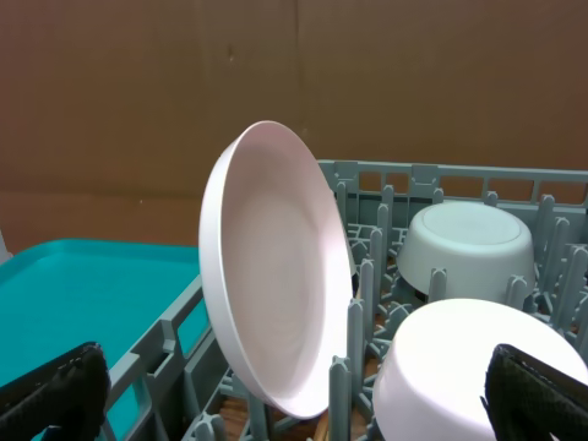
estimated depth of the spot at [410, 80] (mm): 518
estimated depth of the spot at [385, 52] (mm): 510
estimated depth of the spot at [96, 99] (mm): 656
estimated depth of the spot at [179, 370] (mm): 251
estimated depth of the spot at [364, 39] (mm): 510
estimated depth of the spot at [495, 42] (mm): 474
